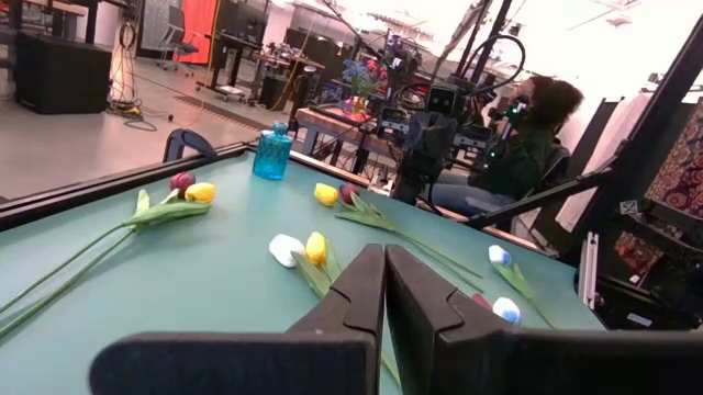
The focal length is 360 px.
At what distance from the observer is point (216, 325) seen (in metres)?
0.31

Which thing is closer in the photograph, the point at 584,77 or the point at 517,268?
the point at 517,268

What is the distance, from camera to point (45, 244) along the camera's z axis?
330 mm

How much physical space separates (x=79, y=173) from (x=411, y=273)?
2.75 meters

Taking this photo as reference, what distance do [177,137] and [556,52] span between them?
4.76 metres

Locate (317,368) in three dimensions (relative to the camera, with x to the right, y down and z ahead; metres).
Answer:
(-0.004, 0.017, 0.035)

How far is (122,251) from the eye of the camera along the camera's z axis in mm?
359

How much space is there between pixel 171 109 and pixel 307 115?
306.2cm

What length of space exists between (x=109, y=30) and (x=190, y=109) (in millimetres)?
1119

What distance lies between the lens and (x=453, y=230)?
29.17 inches

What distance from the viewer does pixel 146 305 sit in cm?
30.6

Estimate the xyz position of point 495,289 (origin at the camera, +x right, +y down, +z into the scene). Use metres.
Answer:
(0.227, 0.142, 0.565)

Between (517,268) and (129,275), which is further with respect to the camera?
(517,268)

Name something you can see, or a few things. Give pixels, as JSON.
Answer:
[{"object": "person", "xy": [527, 143]}]

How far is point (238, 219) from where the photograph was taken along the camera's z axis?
1.646 ft

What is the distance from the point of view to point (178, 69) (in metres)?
5.90

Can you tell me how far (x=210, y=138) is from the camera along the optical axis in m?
3.63

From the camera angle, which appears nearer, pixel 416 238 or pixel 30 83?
pixel 416 238
